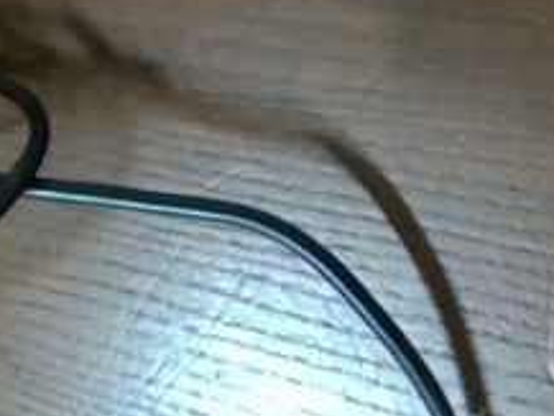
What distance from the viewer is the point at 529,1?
0.164 meters

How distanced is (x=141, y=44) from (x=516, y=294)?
0.314ft

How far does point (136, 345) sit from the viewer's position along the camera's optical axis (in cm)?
20.2

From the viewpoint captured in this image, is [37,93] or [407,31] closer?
[407,31]

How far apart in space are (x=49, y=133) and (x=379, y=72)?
3.10 inches

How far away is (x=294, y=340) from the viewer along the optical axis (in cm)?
18.9

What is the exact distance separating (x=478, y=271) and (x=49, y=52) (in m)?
0.109

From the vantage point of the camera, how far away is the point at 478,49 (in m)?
0.168

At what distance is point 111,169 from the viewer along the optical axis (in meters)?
0.195

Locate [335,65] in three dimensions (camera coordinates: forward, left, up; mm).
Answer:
(176, -11, 29)

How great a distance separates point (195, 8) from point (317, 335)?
0.077m

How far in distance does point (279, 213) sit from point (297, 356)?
33 mm

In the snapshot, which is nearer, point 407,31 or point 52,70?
point 407,31

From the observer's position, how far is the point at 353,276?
0.600 feet

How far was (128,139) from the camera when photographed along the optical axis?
0.631ft

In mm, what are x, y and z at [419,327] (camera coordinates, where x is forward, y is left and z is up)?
(181, -29, -25)

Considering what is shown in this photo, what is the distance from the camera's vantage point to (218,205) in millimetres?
188

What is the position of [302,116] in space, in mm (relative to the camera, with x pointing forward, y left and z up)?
(180, -5, 19)

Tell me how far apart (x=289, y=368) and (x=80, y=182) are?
0.066 metres

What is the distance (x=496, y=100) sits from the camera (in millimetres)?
168
